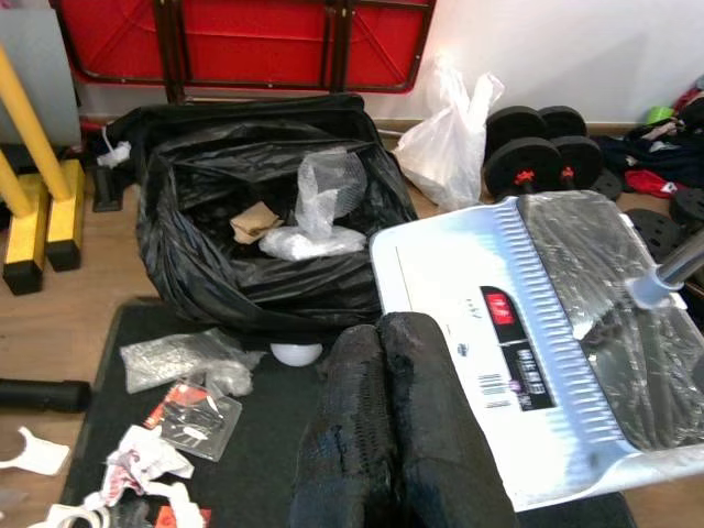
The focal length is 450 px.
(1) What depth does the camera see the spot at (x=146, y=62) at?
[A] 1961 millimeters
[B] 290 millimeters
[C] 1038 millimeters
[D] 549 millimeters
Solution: C
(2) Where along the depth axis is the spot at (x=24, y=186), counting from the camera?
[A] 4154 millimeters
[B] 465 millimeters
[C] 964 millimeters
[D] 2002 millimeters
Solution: C
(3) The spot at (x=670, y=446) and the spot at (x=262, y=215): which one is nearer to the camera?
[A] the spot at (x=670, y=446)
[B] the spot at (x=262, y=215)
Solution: A
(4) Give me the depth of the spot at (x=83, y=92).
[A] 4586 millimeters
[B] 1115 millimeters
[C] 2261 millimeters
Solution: B
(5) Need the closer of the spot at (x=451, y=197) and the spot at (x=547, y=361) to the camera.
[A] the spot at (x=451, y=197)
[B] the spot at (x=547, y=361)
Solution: B
